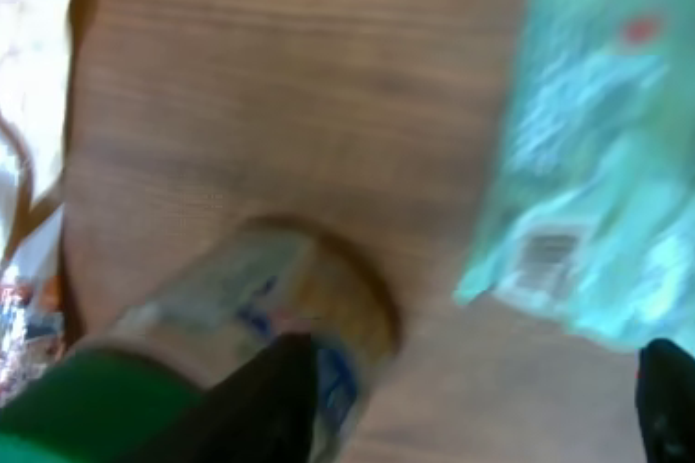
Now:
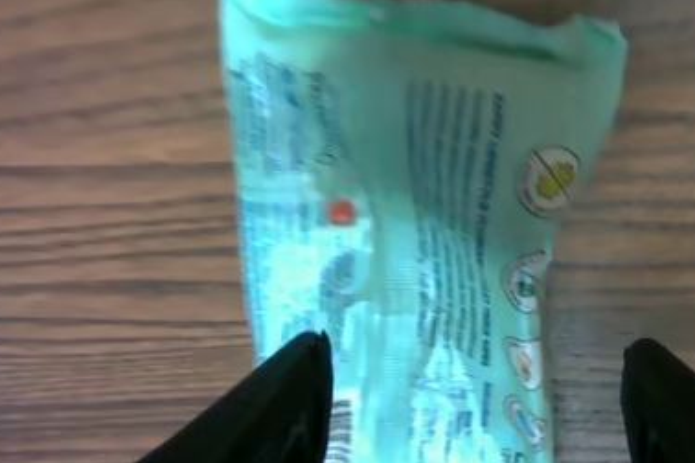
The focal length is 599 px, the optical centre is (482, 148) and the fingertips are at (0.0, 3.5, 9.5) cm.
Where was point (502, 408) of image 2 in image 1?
out of view
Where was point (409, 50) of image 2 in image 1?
out of view
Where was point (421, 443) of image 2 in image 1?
[647, 291]
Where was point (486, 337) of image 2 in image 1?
out of view
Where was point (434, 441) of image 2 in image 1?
[659, 294]
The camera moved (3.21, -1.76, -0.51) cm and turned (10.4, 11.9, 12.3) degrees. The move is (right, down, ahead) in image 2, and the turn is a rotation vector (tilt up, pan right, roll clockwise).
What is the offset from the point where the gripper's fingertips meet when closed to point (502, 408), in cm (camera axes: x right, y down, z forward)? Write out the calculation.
In image 1: out of view, so can't triangulate
Depth ≈ 13.9 cm
Right of the camera = (x - centre x) · depth / focal length = (502 - 482) · 13.9 / 599 = 0.5 cm
Down from the camera = (y - centre y) · depth / focal length = (408 - 148) · 13.9 / 599 = 6.0 cm
Offset = (right, down, depth) - fingertips = (0.5, 6.0, 13.9) - (0.0, 3.5, 9.5) = (0.5, 2.5, 4.4) cm
Between the fingers? no
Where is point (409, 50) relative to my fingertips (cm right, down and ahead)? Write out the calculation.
In image 1: out of view, so can't triangulate
Depth ≈ 12.1 cm
Right of the camera = (x - centre x) · depth / focal length = (409 - 482) · 12.1 / 599 = -1.5 cm
Down from the camera = (y - centre y) · depth / focal length = (50 - 148) · 12.1 / 599 = -2.0 cm
Offset = (right, down, depth) - fingertips = (-1.5, -2.0, 12.1) - (0.0, 3.5, 9.5) = (-1.5, -5.5, 2.6) cm
Between the fingers? no
